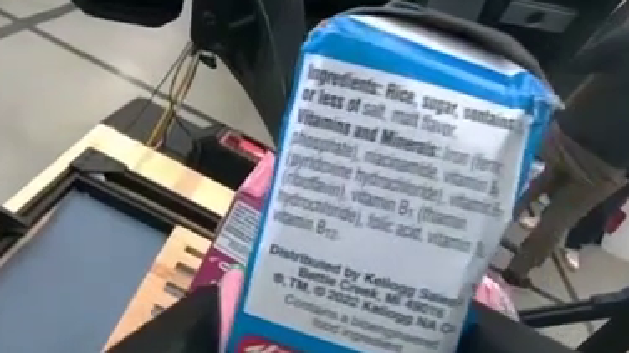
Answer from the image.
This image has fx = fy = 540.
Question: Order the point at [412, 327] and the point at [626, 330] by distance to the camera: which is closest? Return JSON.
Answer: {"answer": "point at [412, 327]"}

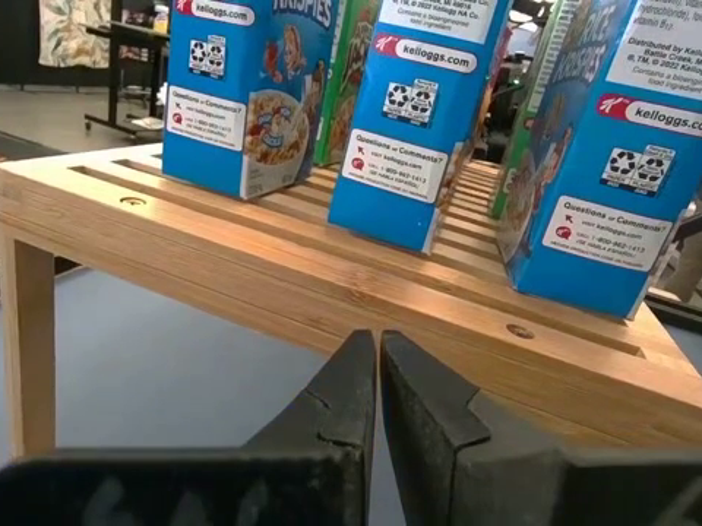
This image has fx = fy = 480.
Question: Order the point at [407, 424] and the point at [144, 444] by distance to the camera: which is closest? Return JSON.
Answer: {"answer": "point at [407, 424]"}

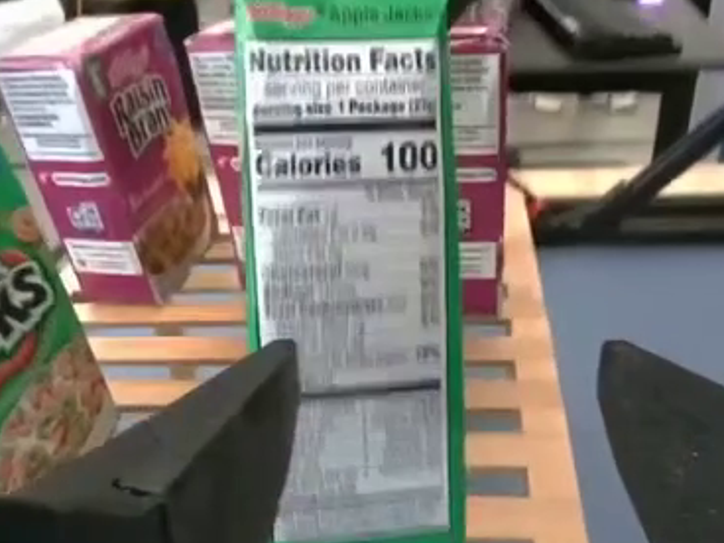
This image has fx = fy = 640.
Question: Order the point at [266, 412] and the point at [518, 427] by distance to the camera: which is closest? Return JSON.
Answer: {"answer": "point at [266, 412]"}

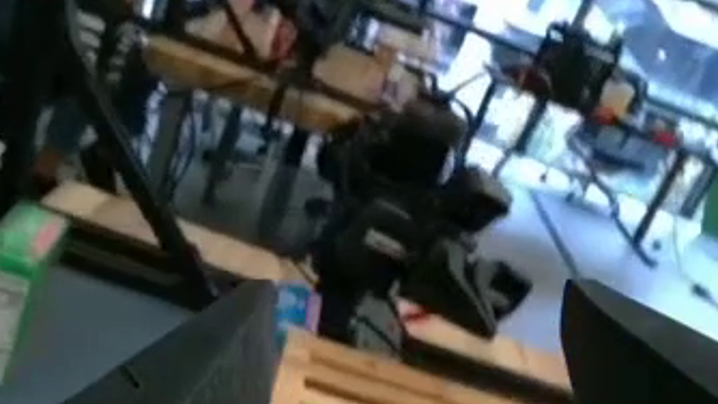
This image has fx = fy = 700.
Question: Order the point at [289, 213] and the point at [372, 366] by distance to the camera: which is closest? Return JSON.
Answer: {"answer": "point at [372, 366]"}

